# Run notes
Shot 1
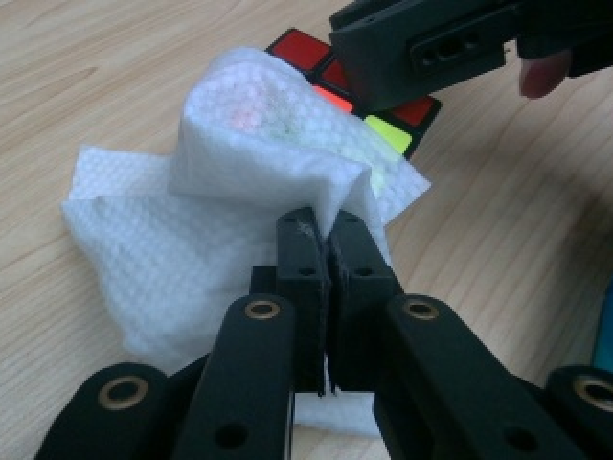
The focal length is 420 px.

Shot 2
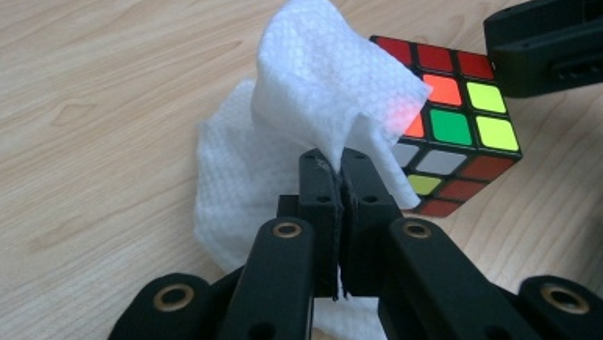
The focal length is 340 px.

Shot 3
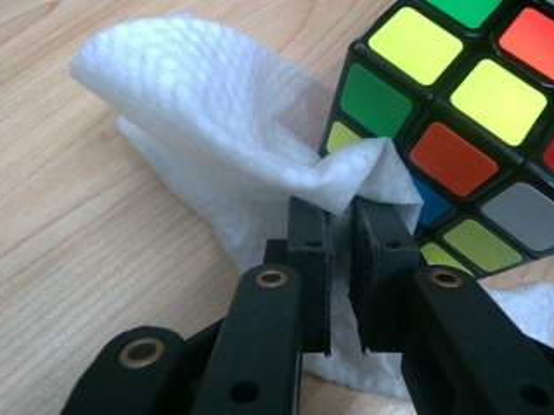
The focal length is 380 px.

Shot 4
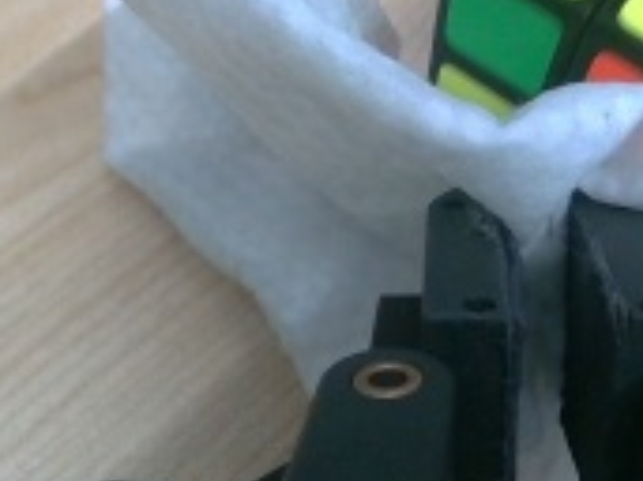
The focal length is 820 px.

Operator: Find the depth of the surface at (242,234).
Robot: ~12.7 centimetres
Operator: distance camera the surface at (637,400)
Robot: ~6.2 centimetres
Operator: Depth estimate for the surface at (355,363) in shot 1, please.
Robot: ~7.2 centimetres
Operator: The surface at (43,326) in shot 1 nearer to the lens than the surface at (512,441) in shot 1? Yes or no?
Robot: no
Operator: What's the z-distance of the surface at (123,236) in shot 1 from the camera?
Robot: ~12.4 centimetres
